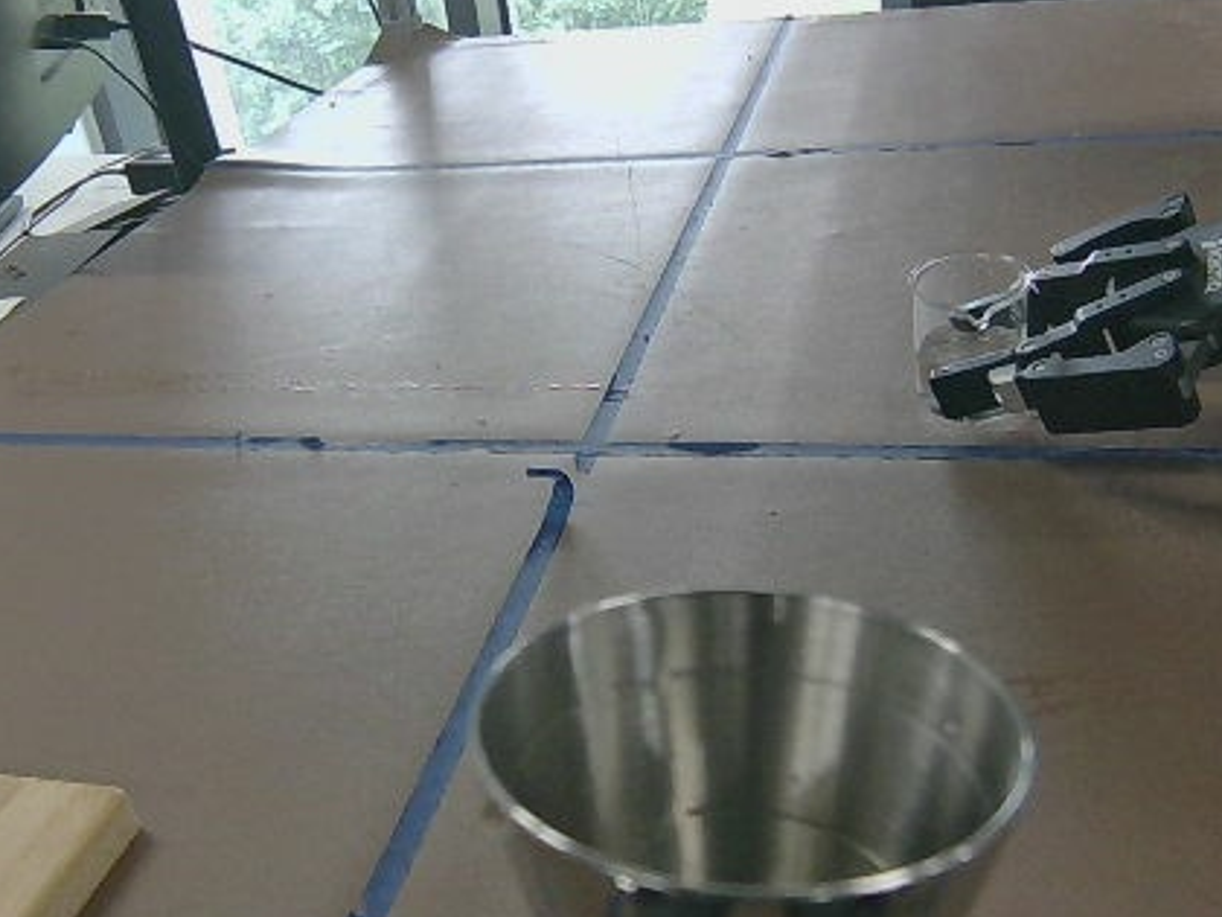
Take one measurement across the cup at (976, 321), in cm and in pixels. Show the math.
Physical size ≈ 4.6 cm
Edges: (911, 324), (1021, 319)
Size in pixels = √((1021 - 911)² + (324 - 319)²) = 110 px
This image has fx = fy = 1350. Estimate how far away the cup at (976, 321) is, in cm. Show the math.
Distance = focal length · physical size / size in pixels = 1350 · 4.6 / 110 = 56.5 cm
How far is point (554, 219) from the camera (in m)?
0.865
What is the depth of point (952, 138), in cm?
91.0
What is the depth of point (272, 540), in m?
0.567
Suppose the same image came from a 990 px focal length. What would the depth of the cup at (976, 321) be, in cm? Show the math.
Distance = focal length · physical size / size in pixels = 990 · 4.6 / 110 = 41.4 cm
